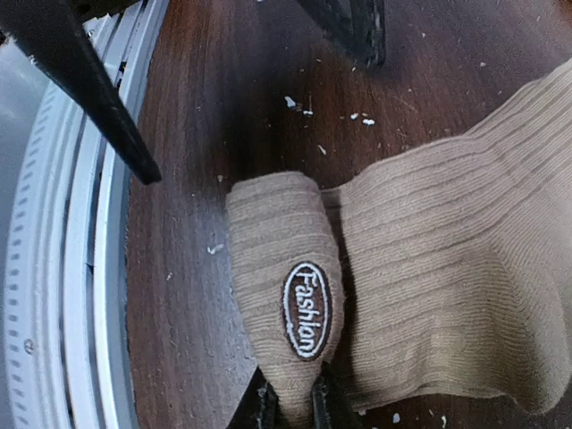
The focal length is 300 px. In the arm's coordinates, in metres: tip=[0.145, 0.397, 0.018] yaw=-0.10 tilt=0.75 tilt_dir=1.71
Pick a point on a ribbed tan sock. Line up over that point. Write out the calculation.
Ribbed tan sock: pixel (453, 228)
Going straight down, the gripper lands at: (294, 375)
Gap right in the image ≈ 0.058 m
Gap up in the image ≈ 0.047 m
Image right, in the arm's axes = (cos(yaw), sin(yaw)) = (cos(-0.10), sin(-0.10)) = (0.995, -0.100)
Image up, in the arm's axes = (-sin(yaw), cos(yaw)) = (0.100, 0.995)
Move = gap right × image right + gap up × image up = 0.058 × (0.995, -0.100) + 0.047 × (0.100, 0.995) = (0.062, 0.041) m
New position = tip + move = (0.145, 0.397) + (0.062, 0.041) = (0.207, 0.438) m
Length of the move = √(0.062² + 0.041²) = 0.074 m
Lined up to begin with (within 0.02 m)? 0.074 ≥ 0.02, so no
